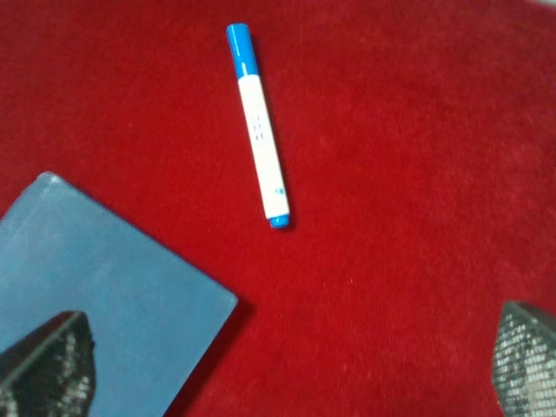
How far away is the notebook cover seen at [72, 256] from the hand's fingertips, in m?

roughly 0.256 m

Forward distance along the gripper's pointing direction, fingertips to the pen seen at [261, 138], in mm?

roughly 254 mm

